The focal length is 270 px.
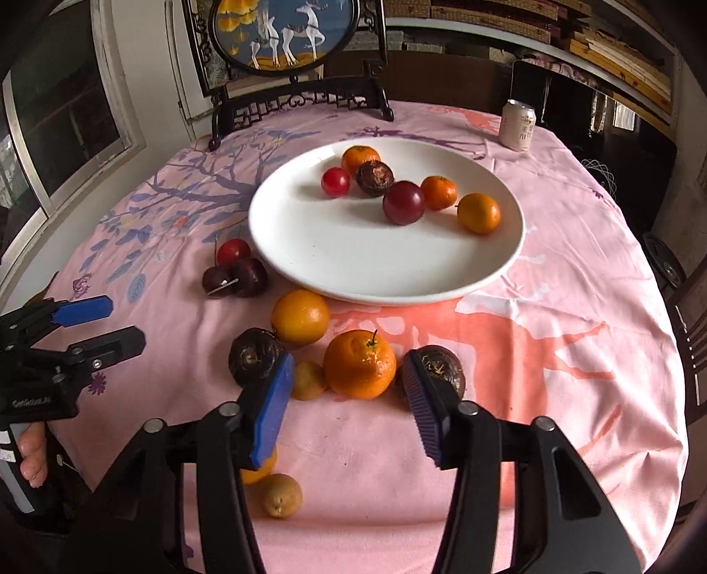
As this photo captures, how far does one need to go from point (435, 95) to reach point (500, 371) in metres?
1.18

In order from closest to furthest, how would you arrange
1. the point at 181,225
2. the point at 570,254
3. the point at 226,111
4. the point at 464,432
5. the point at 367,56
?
the point at 464,432 → the point at 570,254 → the point at 181,225 → the point at 226,111 → the point at 367,56

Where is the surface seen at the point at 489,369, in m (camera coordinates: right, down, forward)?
(0.092, 0.053, 0.156)

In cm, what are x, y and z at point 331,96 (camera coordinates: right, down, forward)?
(-3.9, -42.0, 48.5)

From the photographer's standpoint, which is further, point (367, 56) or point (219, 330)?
point (367, 56)

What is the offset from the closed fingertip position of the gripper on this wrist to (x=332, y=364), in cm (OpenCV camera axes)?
(-1.0, 0.4, 1.0)

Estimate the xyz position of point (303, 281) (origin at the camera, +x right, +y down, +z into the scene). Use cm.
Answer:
(-2.9, -0.4, 17.0)

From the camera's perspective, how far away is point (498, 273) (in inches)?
6.39

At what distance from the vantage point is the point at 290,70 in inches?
16.52

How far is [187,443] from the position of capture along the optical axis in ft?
0.20

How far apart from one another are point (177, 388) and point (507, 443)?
0.20 metres

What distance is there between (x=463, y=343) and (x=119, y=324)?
0.31m

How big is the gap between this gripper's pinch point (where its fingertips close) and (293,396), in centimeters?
4.6

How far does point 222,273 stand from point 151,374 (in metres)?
0.10

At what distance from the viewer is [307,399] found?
0.15m

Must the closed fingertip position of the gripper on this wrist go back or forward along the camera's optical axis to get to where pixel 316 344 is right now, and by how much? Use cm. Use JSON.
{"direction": "forward", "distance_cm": 5.0}

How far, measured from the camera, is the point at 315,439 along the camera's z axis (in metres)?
0.14

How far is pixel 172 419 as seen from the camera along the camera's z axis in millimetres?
143

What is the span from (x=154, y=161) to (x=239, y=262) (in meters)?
1.34

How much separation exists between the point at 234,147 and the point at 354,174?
320 millimetres

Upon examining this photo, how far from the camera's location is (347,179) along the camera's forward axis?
0.851 feet

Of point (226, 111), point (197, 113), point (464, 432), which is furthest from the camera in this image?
point (197, 113)

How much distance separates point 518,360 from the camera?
155 millimetres

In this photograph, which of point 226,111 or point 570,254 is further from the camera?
point 226,111

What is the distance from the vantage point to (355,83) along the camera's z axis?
1.510 ft

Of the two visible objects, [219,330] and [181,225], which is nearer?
[219,330]

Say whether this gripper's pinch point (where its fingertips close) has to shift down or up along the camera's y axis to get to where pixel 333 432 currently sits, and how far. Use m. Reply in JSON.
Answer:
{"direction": "down", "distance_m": 0.047}
